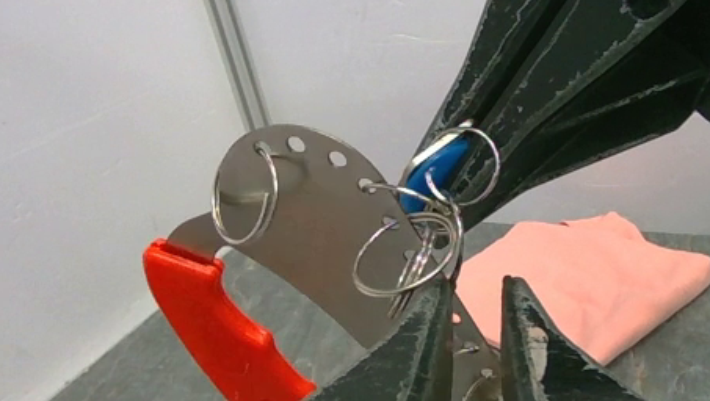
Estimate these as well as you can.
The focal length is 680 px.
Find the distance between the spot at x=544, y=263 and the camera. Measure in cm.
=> 73.2 centimeters
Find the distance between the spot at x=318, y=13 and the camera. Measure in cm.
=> 91.9 centimeters
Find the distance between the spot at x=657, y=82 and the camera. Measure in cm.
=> 15.0 centimeters
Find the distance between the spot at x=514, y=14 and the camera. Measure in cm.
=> 14.0 centimeters
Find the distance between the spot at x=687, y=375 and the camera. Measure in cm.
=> 55.6 centimeters
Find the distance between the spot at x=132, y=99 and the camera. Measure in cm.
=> 88.5 centimeters
